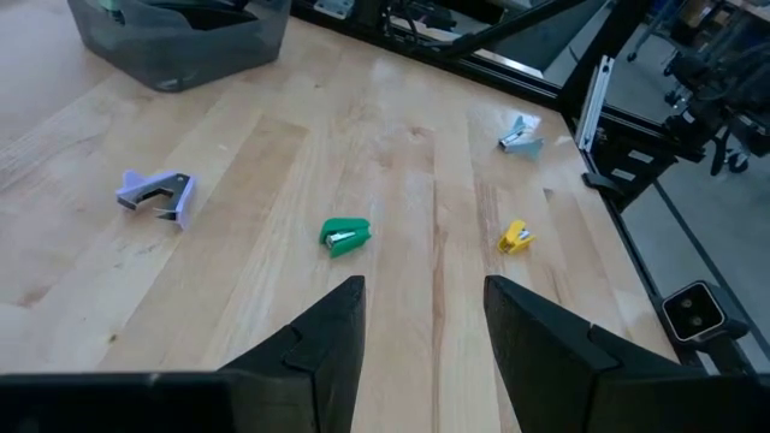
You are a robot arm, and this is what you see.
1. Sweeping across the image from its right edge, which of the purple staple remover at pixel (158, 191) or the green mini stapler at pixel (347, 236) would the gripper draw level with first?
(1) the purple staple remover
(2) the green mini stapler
2
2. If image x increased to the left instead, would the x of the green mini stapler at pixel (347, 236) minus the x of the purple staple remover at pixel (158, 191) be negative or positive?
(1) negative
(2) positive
1
